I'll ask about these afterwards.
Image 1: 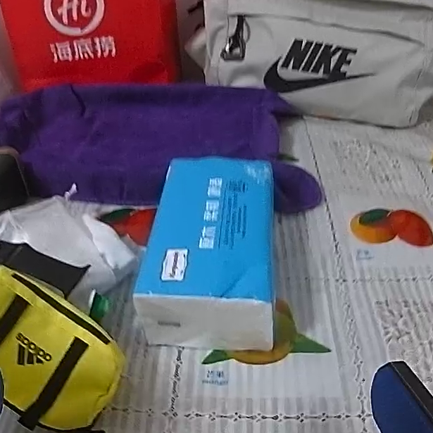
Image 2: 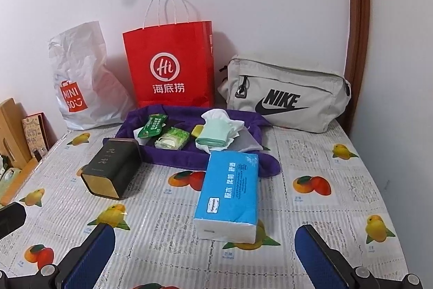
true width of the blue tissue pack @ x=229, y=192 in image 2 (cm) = 9
